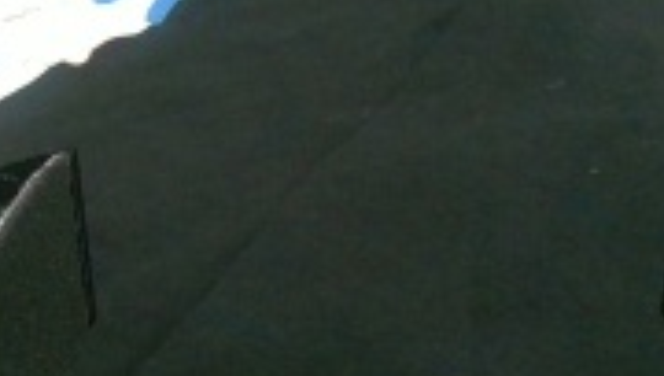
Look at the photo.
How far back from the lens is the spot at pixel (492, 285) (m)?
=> roughly 0.147 meters
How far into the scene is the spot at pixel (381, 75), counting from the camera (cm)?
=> roughly 18.1 centimeters
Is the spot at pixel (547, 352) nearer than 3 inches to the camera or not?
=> nope
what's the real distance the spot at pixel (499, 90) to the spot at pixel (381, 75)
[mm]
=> roughly 26 millimeters
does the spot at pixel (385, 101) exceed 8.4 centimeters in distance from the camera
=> yep
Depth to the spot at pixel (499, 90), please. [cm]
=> roughly 17.9 centimeters
